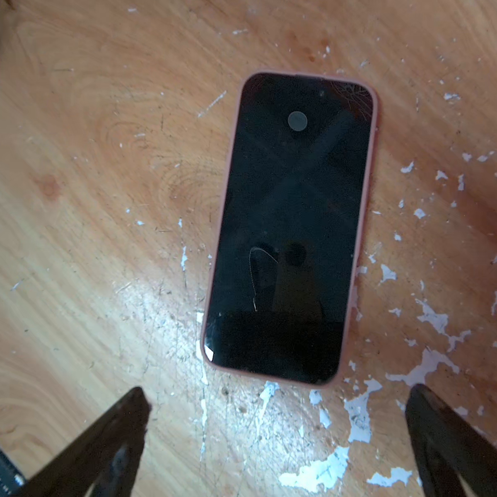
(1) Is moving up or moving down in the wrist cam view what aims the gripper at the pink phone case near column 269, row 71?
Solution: Camera frame says up.
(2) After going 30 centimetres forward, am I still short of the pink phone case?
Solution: no
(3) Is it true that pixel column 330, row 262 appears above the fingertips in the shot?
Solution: Yes.
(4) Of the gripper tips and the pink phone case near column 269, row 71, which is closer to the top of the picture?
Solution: The pink phone case near column 269, row 71 is closer to the top edge than the gripper tips.
